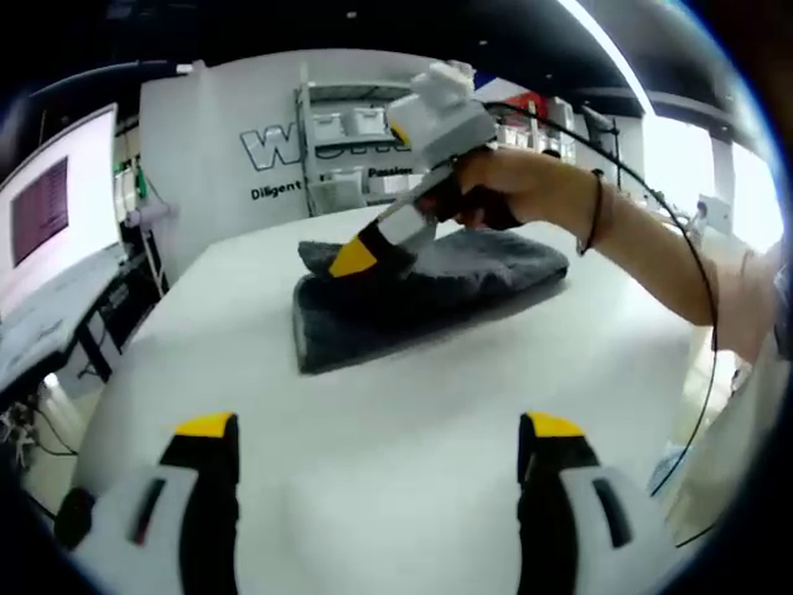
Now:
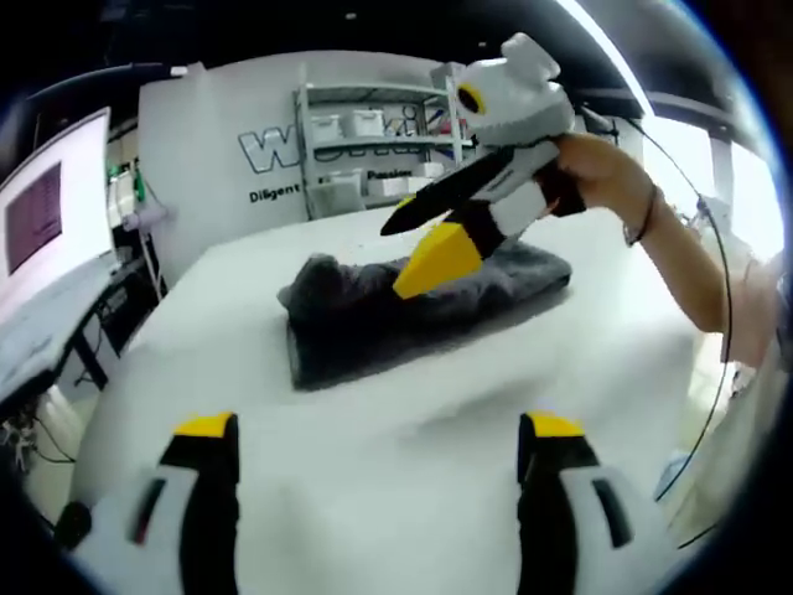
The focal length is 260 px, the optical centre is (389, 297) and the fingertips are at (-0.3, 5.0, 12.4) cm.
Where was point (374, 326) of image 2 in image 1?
[377, 313]
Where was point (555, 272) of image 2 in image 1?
[553, 264]
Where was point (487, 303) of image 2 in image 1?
[486, 292]
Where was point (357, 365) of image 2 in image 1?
[360, 352]
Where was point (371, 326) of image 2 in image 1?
[374, 313]
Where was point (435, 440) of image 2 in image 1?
[434, 433]
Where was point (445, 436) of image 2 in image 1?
[445, 430]
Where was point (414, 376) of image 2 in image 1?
[415, 366]
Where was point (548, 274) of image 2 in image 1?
[546, 266]
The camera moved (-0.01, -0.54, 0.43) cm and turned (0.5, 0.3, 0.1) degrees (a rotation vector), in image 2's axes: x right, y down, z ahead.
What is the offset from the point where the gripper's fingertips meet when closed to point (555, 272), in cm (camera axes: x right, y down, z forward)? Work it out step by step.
Same point in image 1: (553, 264)
Lens distortion: too large to triangulate
Depth ≈ 27.1 cm
Right of the camera ≈ 20.5 cm
Down from the camera ≈ -3.1 cm
From the fingertips = (right, down, depth) - fingertips = (20.5, -3.1, 27.1) - (-0.3, 5.0, 12.4) = (20.8, -8.1, 14.7) cm
Between the fingers? no
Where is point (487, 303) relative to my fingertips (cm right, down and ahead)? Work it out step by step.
Same point in image 1: (486, 292)
Lens distortion: small
Corrected for the turn = (486, 292) rotated by (-0.5, -0.3, -0.1) degrees = (484, 294)
Shift in y = 294 - 303 = -9 px, too small to triangulate
Depth ≈ 23.8 cm
Right of the camera ≈ 9.5 cm
Down from the camera ≈ 0.6 cm
From the fingertips = (right, down, depth) - fingertips = (9.5, 0.6, 23.8) - (-0.3, 5.0, 12.4) = (9.8, -4.4, 11.4) cm
Between the fingers? no
